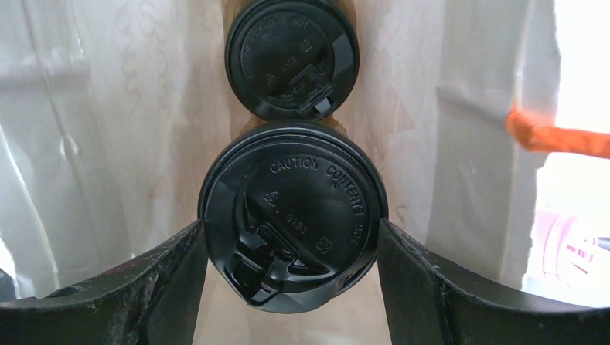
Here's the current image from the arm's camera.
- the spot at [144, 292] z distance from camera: 8 centimetres.
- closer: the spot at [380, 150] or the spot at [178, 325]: The spot at [178, 325].
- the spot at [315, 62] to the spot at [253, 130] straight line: 8 centimetres.
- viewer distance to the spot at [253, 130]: 14 centimetres.
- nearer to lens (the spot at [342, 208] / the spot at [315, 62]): The spot at [342, 208].
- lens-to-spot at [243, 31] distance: 19 centimetres.
